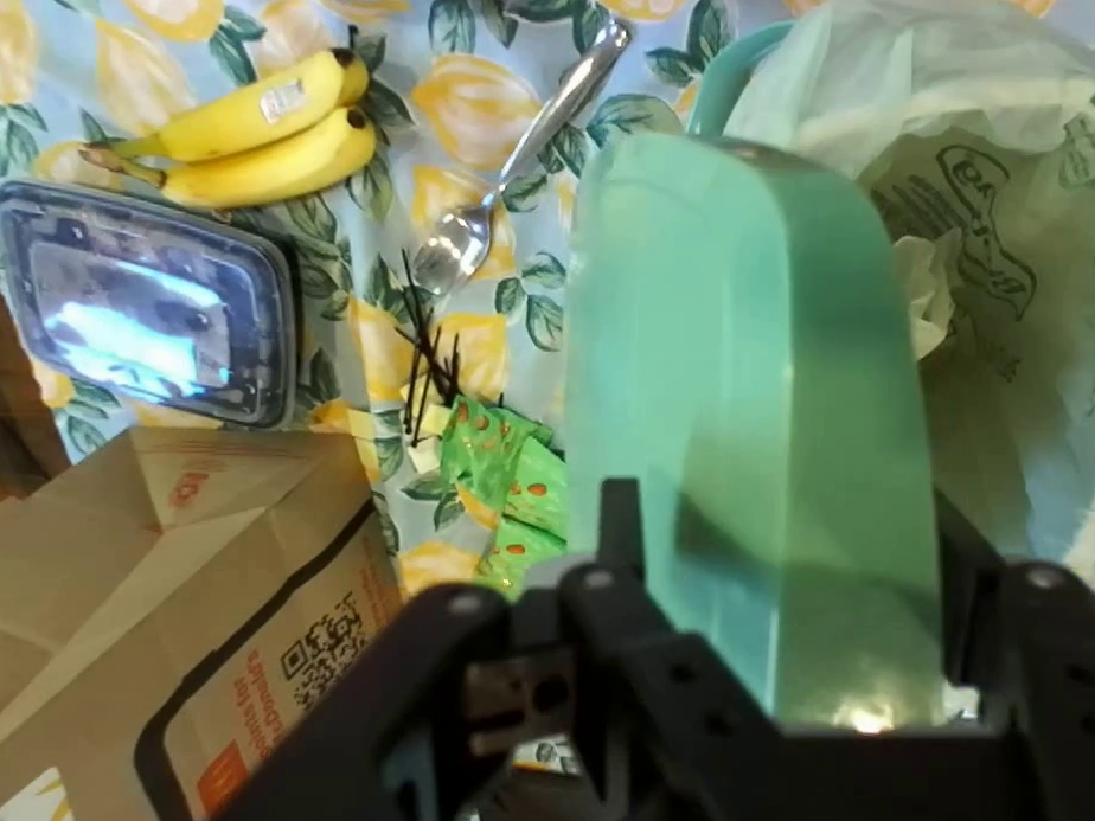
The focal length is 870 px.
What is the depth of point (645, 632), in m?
0.107
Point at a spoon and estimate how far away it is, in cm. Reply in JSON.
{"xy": [452, 252], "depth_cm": 56.1}
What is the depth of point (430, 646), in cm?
10.7
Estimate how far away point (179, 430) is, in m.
0.696
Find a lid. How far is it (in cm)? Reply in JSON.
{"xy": [147, 288], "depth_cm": 57.8}
